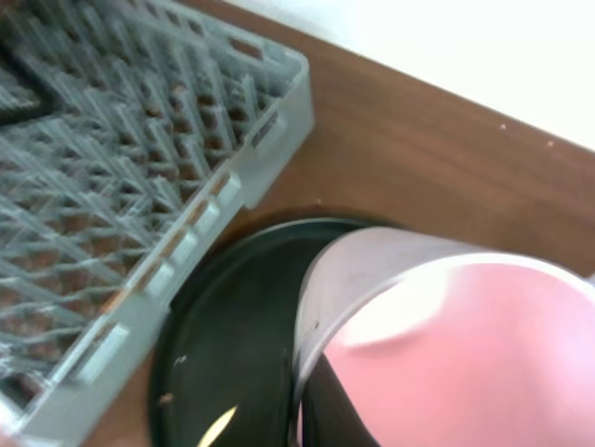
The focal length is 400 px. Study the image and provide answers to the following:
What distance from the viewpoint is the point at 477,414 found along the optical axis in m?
0.12

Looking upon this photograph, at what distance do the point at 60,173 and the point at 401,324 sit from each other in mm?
511

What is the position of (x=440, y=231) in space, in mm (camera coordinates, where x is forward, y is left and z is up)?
(482, -171, -10)

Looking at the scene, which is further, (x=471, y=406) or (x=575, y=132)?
(x=575, y=132)

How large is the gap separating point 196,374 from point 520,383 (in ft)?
1.20

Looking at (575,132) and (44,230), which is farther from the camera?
(575,132)

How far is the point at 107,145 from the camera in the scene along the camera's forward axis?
0.54m

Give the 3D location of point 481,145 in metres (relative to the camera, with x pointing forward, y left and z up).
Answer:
(0.533, -0.244, 0.103)

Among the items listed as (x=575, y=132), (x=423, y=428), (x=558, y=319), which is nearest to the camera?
(x=558, y=319)

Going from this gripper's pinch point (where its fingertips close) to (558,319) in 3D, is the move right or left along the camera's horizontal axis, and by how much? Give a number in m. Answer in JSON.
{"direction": "right", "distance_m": 0.065}

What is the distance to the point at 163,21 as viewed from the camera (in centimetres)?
56.5

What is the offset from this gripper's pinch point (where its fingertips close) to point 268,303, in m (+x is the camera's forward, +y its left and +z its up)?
(0.354, 0.032, -0.054)

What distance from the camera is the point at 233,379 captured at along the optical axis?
0.41 m

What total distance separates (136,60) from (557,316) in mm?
638

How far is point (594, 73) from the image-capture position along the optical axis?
44.8 centimetres

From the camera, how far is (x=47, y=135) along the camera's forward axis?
548mm

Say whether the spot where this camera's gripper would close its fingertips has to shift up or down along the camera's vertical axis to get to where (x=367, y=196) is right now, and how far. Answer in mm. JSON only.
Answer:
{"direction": "up", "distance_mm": 68}

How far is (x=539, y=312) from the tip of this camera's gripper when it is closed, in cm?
6.5

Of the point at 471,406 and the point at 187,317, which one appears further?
the point at 187,317

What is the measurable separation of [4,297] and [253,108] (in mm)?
374

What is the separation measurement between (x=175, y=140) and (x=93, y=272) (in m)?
0.20

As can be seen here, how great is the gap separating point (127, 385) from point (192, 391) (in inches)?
2.83

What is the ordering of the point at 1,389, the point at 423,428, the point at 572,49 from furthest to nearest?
the point at 572,49, the point at 1,389, the point at 423,428

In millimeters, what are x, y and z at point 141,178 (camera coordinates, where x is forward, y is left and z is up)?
(510, 198, 58)

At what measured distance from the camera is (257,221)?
0.49 m

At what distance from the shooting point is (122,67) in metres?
0.54

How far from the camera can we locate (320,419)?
62 mm
